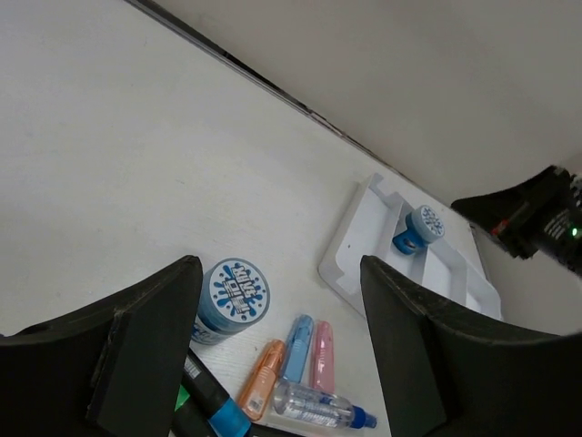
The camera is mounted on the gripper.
### What is the depth value of pixel (310, 157)? No need to be exact.
Approx. 61 cm

### Can you tell how far pixel (349, 51) is from the camera? No need to be exact.
Approx. 61 cm

### Which is closer to where the photo was taken from, pixel (504, 218) or pixel (169, 309)?
Pixel (169, 309)

### Which of pixel (351, 275) or pixel (381, 186) is the shorter distance from the camera?
Pixel (351, 275)

### From where this photo was taken, how far away is pixel (93, 363)? No need to be exact.
Approx. 7 cm

